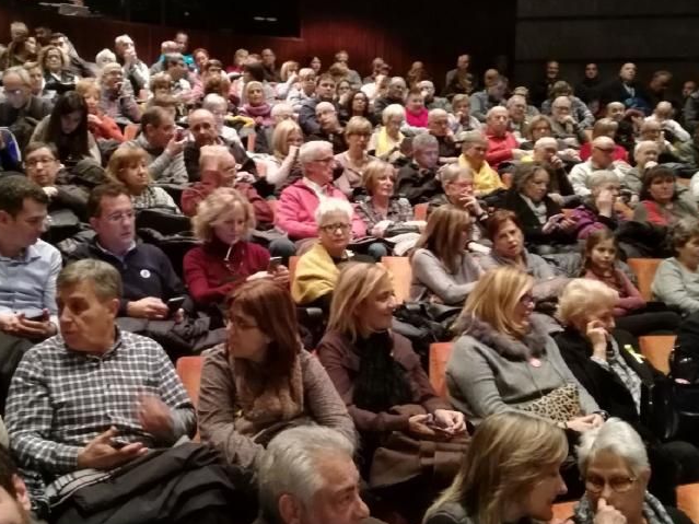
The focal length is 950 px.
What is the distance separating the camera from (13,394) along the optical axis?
208 cm

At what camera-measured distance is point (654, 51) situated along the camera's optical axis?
10.7 m

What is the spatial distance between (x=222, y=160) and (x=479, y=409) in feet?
5.76

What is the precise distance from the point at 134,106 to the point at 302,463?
492cm

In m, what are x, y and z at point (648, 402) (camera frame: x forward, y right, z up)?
(2.86, 0.88, -0.41)

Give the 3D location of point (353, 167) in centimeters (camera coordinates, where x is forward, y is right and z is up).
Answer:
(504, 2, 50)

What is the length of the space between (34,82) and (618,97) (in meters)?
6.25

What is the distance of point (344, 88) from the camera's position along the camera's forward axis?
25.6 feet

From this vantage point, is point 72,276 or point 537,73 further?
point 537,73

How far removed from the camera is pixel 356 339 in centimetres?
258

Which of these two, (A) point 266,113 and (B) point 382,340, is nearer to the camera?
(B) point 382,340

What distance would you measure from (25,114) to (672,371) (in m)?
3.36

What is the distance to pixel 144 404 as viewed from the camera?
2.12 metres

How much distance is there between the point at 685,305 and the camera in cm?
388

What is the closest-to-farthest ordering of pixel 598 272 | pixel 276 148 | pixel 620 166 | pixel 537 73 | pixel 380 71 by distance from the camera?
pixel 598 272
pixel 276 148
pixel 620 166
pixel 380 71
pixel 537 73

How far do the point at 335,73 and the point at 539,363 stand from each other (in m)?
6.31

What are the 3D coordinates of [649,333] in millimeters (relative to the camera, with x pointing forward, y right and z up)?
(3747, 1159, -275)

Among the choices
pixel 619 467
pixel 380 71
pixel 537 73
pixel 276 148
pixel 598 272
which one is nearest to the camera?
pixel 619 467

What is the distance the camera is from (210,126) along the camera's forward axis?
178 inches

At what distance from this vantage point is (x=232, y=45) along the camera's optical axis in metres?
11.2

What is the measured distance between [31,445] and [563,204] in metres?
3.48

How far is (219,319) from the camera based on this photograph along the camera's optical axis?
3111 millimetres

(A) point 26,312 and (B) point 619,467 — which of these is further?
(A) point 26,312
